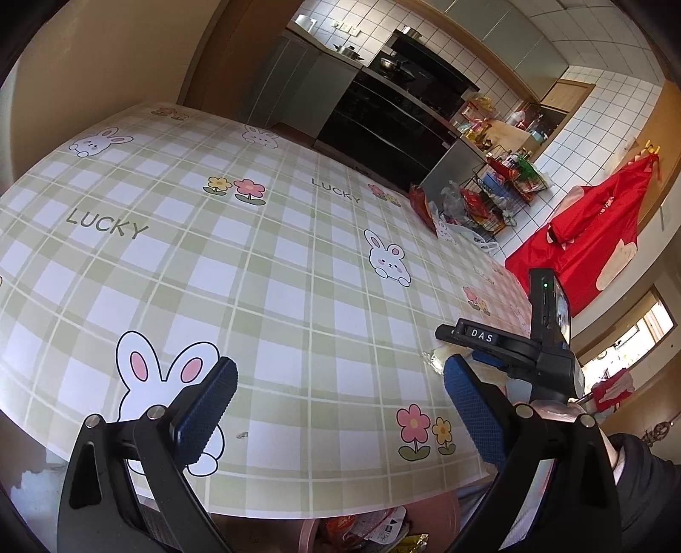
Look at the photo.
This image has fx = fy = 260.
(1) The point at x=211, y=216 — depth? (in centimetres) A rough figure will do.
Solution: 24 cm.
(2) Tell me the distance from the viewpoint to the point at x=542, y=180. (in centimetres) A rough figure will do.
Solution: 118 cm.
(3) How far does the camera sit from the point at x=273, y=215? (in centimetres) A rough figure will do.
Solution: 29 cm.
